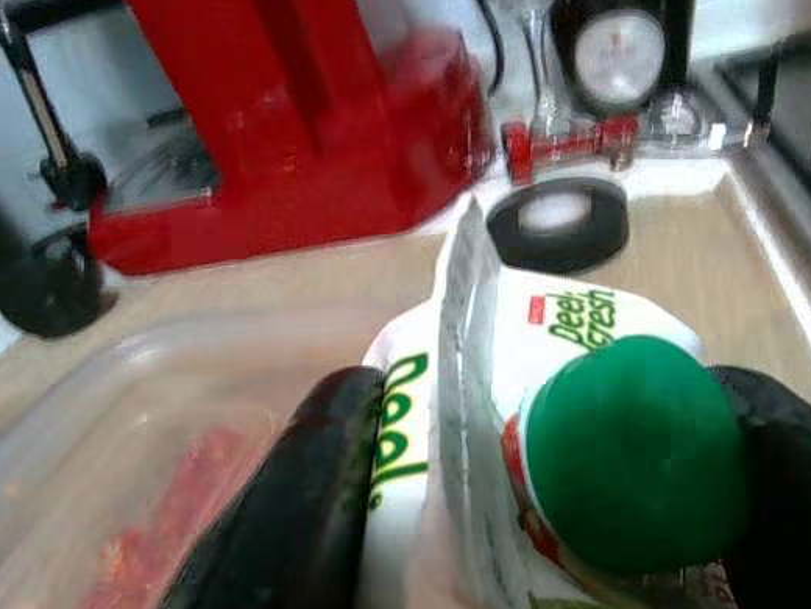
<question>In the displayed image, does the black tape roll lie down or up relative to the green cap near <632, 438>?
A) down
B) up</question>
<answer>B) up</answer>
<question>Keeping the camera still, which direction would the black tape roll have to move to be centred left-to-right in the image? Select left or right.
A) right
B) left</question>
<answer>B) left</answer>
<question>camera-relative depth of the black tape roll versus the green cap near <632, 438>: closer or farther?
A) farther
B) closer</question>
<answer>A) farther</answer>
<question>Is the green cap near <632, 438> too wide to fit in the gripper, which opens to 0.01 m?
A) Yes
B) No</question>
<answer>A) Yes</answer>
<question>Give the horizontal direction the green cap near <632, 438> has to move in to be centred in the image.
A) right
B) left</question>
<answer>B) left</answer>
